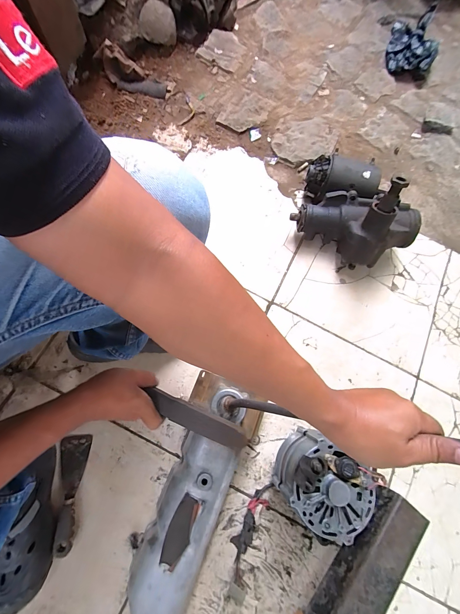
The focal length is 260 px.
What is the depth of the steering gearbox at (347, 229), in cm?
62.8
